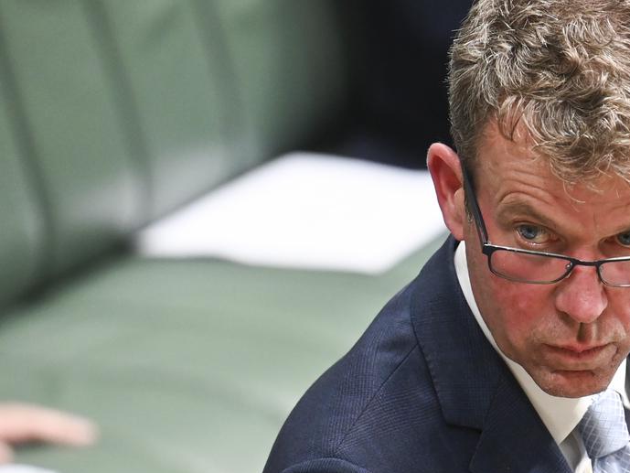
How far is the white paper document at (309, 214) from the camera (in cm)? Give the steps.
Edge pixels: (173, 212), (443, 231)
Physical size ≈ 21.3 cm
Size in the image = √((443 − 173)² + (231 − 212)²) = 271 px
Focal length ≈ 12140 px
Depth = focal length × physical size / size in the image = 12140 × 21.3 / 271 = 954.2 cm
